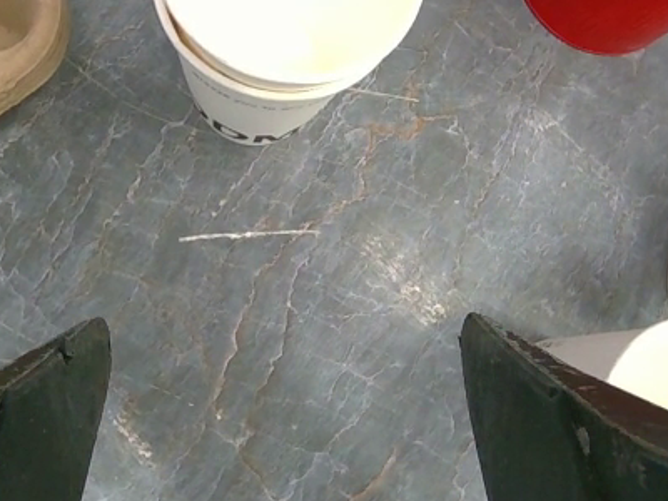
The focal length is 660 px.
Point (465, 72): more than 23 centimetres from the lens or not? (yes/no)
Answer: yes
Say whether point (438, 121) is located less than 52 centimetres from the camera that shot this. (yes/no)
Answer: yes
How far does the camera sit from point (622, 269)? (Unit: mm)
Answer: 367 millimetres
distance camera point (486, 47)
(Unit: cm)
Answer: 36.3 centimetres
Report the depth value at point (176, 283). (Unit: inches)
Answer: 12.4 inches
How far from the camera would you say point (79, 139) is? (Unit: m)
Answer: 0.311 metres
